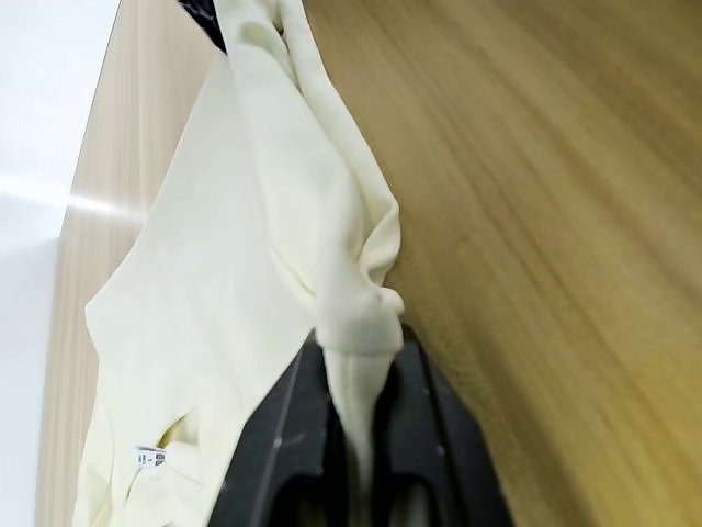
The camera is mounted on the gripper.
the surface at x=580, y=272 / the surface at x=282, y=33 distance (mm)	167
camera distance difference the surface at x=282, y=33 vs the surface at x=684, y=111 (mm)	84
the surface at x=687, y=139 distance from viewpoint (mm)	74
